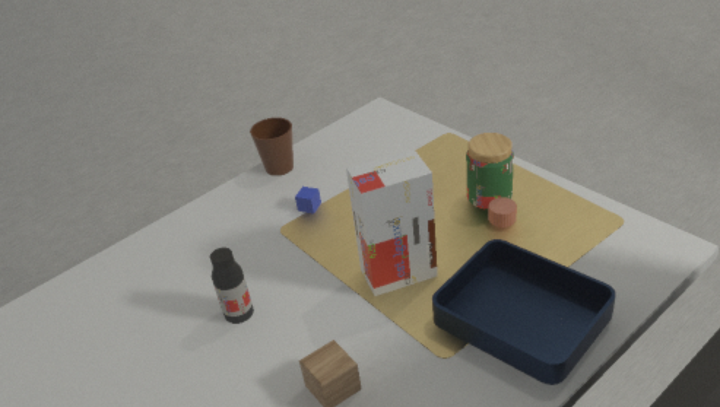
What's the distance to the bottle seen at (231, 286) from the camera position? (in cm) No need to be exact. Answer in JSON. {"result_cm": 96}
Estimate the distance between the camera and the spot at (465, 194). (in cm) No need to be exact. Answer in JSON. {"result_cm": 118}
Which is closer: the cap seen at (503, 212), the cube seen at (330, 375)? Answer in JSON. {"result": "cube"}
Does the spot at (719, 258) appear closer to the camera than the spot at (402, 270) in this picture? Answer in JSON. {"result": false}
